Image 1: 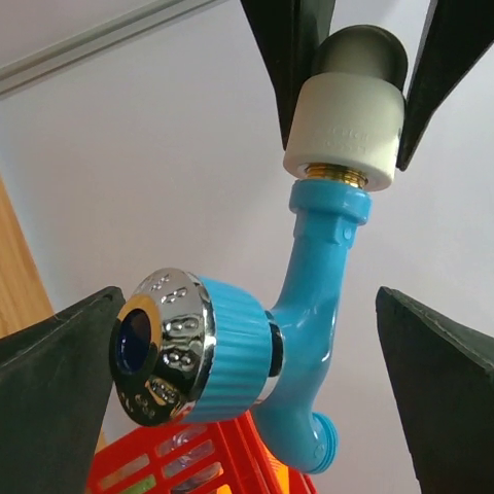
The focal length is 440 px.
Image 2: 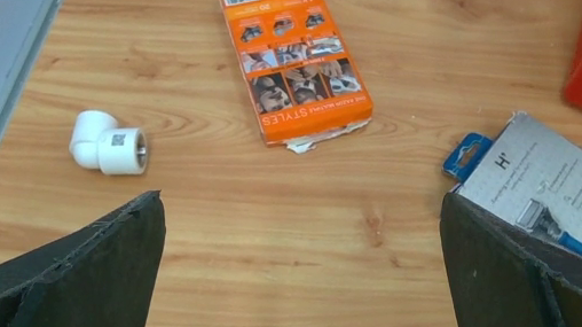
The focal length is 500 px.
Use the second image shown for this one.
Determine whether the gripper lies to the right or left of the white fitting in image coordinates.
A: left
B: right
B

